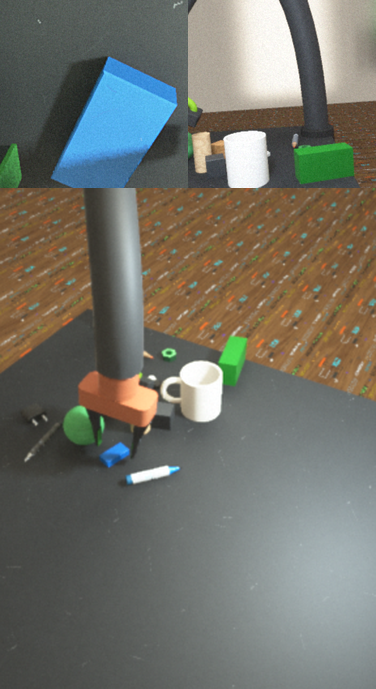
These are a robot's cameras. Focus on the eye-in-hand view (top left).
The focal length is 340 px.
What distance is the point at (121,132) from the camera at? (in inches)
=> roughly 4.1 inches
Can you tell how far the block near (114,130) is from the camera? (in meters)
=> roughly 0.103 meters
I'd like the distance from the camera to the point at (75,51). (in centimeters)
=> roughly 10.7 centimeters
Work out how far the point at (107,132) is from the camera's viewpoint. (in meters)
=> roughly 0.104 meters
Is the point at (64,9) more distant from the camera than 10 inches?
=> nope
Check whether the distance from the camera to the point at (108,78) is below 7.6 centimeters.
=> nope
